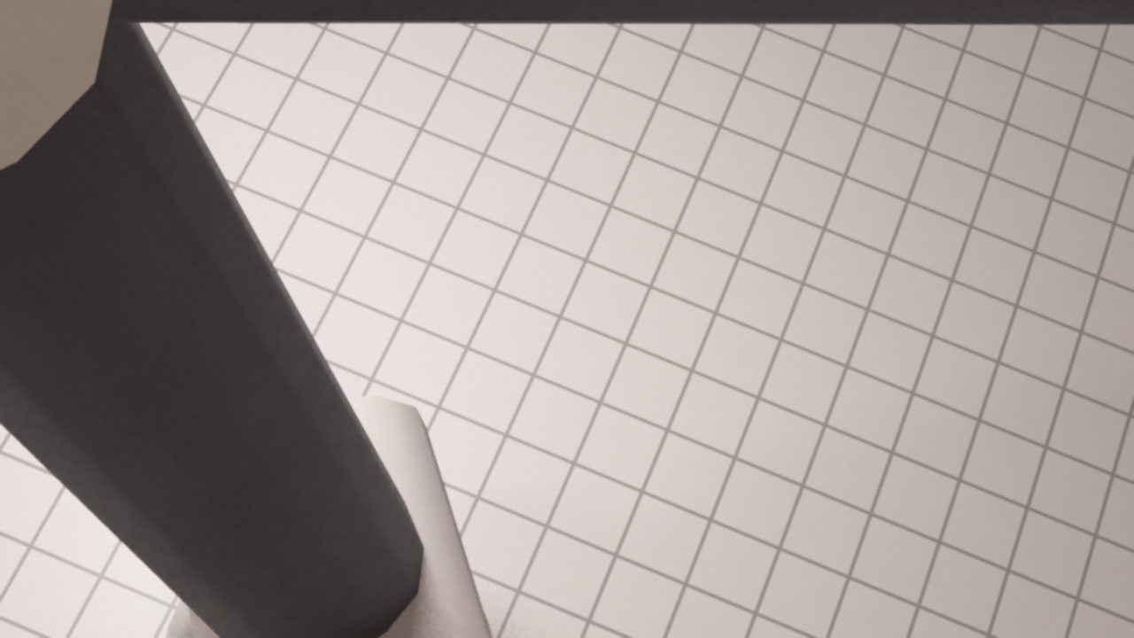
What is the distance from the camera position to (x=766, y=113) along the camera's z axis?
1.036 metres

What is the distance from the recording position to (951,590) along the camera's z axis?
36.52 inches

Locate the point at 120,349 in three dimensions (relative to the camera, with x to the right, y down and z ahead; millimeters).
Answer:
(-100, 7, 452)

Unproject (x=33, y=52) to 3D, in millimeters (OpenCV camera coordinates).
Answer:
(-83, -41, 315)

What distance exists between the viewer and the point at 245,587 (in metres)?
0.611

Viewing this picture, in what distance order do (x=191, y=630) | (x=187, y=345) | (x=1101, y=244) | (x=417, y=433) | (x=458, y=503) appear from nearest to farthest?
(x=187, y=345) < (x=417, y=433) < (x=191, y=630) < (x=458, y=503) < (x=1101, y=244)

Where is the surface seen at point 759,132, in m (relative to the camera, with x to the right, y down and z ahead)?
(0.098, -0.095, 1.030)

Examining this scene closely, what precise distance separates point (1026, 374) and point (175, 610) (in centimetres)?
42.2

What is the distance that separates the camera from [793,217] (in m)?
1.009

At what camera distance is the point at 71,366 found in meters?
0.449

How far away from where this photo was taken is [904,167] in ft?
3.382

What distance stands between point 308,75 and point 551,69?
0.404ft

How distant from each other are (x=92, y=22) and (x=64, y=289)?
11.8cm

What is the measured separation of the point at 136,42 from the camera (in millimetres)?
408

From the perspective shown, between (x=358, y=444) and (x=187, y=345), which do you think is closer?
(x=187, y=345)

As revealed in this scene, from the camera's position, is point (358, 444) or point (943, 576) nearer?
point (358, 444)

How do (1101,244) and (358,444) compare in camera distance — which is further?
(1101,244)

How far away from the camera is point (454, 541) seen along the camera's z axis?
2.474ft

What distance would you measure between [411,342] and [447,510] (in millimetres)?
203

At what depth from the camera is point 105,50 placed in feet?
1.279

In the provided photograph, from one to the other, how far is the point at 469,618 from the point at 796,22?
341 millimetres

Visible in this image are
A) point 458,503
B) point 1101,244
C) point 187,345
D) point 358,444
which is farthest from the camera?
point 1101,244

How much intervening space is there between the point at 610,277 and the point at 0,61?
67.6 cm
